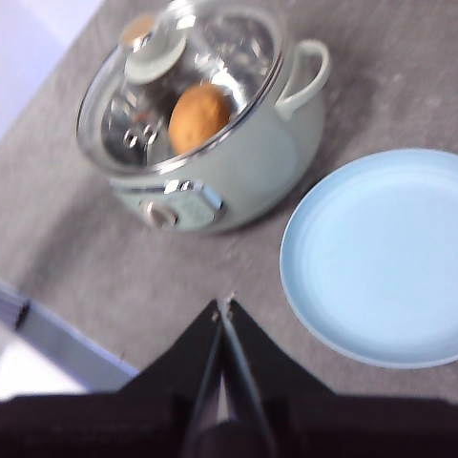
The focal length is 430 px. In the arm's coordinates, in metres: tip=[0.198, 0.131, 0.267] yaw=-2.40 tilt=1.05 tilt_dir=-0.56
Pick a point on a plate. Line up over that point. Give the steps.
Plate: at (403, 252)
Where the gripper would land: (364, 445)
Error right in the image ~ 0.063 m
Error up in the image ~ 0.147 m
Image right, in the arm's axes = (cos(yaw), sin(yaw)) = (cos(-2.40), sin(-2.40)) = (-0.737, -0.675)
Image up, in the arm's axes = (-sin(yaw), cos(yaw)) = (0.675, -0.737)
Move = error right * image right + error up * image up = 0.063 * (-0.737, -0.675) + 0.147 * (0.675, -0.737) = (0.053, -0.151) m
New position = tip + move = (0.198, 0.131) + (0.053, -0.151) = (0.251, -0.020) m
Length of the move = sqrt(0.053**2 + (-0.151)**2) = 0.160 m
Already lined up (within 0.02 m)? 0.160 >= 0.02, so no
